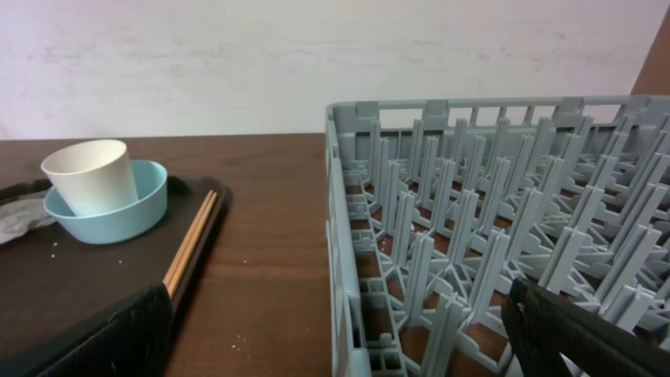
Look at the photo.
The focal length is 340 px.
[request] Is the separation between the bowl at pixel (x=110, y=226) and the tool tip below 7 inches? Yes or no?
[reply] no
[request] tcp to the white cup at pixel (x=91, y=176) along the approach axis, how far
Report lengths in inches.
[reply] about 8.8 inches
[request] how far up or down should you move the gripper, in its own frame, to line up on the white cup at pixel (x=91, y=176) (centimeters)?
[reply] down 5.3 centimeters
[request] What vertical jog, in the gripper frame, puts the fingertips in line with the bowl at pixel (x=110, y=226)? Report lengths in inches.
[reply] down 4.2 inches
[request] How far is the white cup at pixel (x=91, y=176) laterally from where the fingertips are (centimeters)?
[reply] left 23.0 centimeters
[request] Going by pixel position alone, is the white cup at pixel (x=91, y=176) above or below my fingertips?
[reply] above
